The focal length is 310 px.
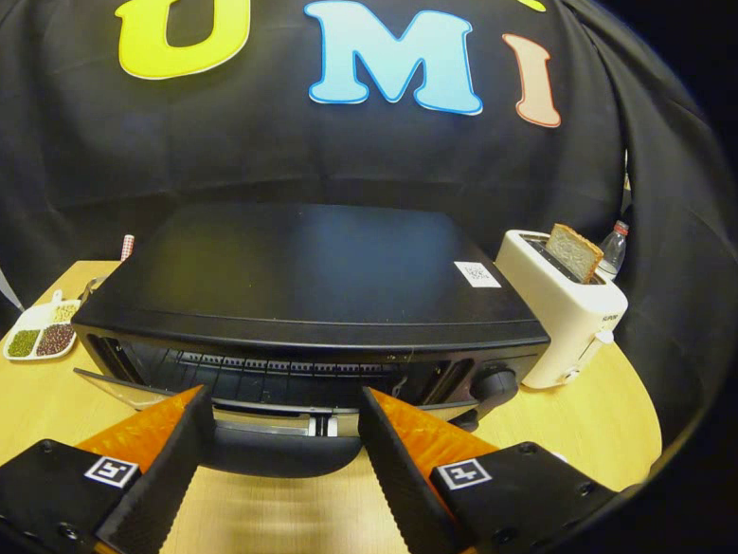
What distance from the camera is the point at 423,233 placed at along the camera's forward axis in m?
0.289

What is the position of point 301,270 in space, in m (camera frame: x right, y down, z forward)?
(-0.045, -0.005, 0.204)

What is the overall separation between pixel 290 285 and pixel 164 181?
1.650 feet

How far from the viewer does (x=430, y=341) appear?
0.161 metres

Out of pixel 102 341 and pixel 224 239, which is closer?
pixel 102 341

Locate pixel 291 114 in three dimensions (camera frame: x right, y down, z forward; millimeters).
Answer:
(-127, -351, 495)

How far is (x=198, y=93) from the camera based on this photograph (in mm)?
418

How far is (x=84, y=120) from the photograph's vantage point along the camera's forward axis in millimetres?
345

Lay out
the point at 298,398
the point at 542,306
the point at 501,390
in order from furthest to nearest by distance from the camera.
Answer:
the point at 542,306 > the point at 298,398 > the point at 501,390

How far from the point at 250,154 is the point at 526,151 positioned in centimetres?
64.2

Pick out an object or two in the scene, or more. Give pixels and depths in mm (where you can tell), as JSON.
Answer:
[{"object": "toaster oven", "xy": [306, 288], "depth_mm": 187}, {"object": "small white sticker", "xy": [477, 274], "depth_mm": 234}, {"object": "white divided dish", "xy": [35, 330], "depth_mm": 248}, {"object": "white pop-up toaster", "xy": [567, 312]}, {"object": "round knob", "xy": [495, 383], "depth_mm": 185}, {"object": "clear bottle", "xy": [614, 248]}]

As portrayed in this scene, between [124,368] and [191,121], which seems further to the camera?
[191,121]

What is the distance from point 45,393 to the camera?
0.640ft

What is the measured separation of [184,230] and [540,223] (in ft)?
2.779

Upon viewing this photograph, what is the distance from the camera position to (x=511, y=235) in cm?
43.1

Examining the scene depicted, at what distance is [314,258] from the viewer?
221 mm

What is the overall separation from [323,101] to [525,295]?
0.507m

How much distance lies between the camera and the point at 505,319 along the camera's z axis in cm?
18.7
